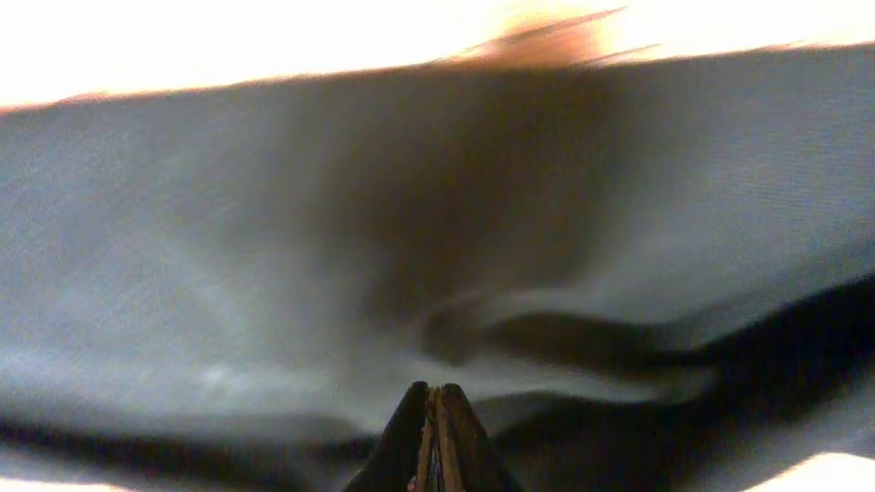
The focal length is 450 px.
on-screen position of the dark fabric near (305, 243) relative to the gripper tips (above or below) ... above
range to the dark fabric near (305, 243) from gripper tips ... 6 centimetres
